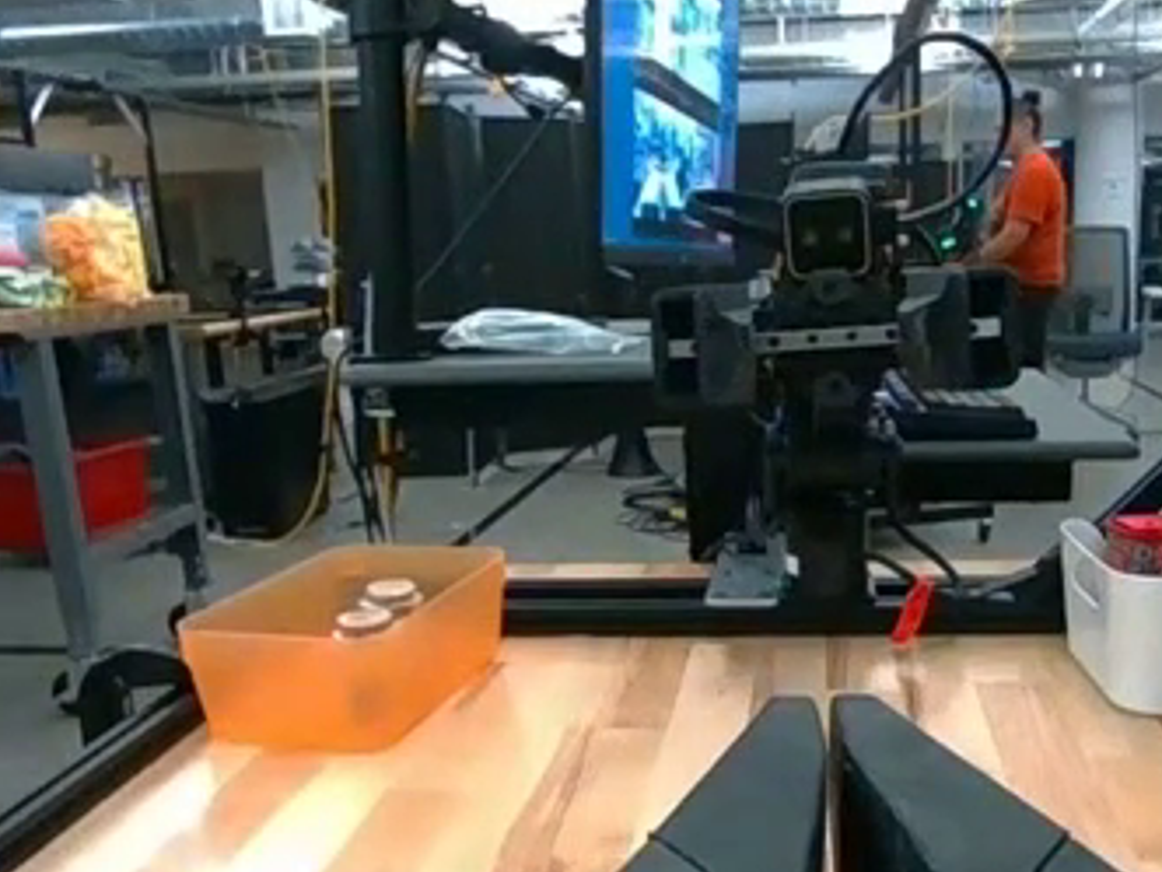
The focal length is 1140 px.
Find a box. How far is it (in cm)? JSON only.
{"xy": [302, 691], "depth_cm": 61.3}
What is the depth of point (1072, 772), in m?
0.566
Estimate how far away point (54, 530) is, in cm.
299.3
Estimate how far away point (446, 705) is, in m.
0.682
